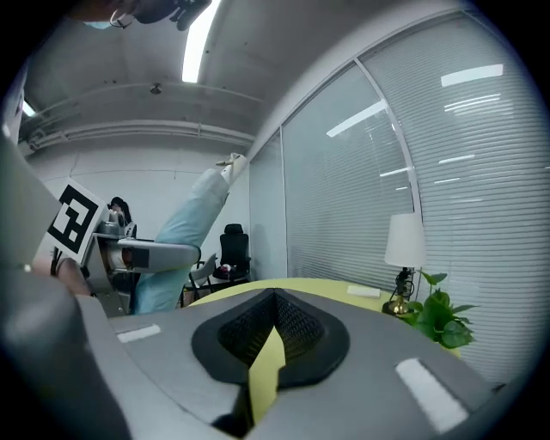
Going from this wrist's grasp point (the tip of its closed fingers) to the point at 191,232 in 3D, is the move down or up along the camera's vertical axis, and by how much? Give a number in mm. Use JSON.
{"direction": "up", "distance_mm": 38}

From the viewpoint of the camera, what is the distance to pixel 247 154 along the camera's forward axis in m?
2.46

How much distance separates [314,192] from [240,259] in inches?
66.37

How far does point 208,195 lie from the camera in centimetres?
18.1

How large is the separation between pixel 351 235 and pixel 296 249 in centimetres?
57.2

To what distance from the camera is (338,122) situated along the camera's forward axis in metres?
0.79

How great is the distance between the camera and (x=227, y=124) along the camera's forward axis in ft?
7.17

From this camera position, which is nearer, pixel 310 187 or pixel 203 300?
pixel 203 300

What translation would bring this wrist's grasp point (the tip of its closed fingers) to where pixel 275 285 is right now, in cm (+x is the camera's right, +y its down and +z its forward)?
(0.9, 33.9, 63.7)

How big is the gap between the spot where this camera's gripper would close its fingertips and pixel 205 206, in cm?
14.2

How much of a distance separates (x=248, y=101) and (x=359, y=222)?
9.069 feet

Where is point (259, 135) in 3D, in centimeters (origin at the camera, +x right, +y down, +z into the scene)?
(-27.9, -149.5, 200.6)

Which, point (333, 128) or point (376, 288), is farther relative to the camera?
point (333, 128)

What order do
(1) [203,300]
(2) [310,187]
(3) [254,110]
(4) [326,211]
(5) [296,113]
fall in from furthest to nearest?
(3) [254,110] → (5) [296,113] → (2) [310,187] → (4) [326,211] → (1) [203,300]

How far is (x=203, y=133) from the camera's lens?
1785 mm

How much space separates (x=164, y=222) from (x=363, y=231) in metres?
2.60

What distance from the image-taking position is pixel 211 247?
7.029 feet

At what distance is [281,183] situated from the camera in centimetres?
143.4

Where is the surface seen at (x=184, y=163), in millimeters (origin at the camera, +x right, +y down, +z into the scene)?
(-1652, -1052, 1971)

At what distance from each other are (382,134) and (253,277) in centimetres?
246.3

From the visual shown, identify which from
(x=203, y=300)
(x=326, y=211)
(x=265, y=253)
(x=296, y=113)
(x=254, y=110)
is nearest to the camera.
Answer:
(x=203, y=300)

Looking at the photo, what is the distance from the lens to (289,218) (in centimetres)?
131.4

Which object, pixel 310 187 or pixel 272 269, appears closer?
pixel 310 187

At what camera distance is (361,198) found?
69.9 cm

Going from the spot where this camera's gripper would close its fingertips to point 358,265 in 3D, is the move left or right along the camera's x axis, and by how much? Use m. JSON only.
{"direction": "right", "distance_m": 0.522}

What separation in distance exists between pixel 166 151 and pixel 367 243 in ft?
10.25

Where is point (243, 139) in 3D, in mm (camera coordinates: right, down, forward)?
(-592, -1538, 2171)
